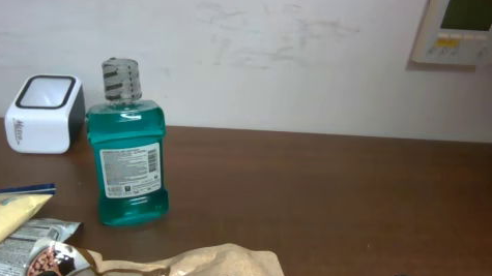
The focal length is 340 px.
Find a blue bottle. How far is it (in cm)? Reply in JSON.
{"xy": [126, 120], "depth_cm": 31.6}
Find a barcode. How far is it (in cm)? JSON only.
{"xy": [154, 151], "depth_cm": 34.5}
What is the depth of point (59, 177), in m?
0.45
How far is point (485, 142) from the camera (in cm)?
66.2
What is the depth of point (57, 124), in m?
0.48
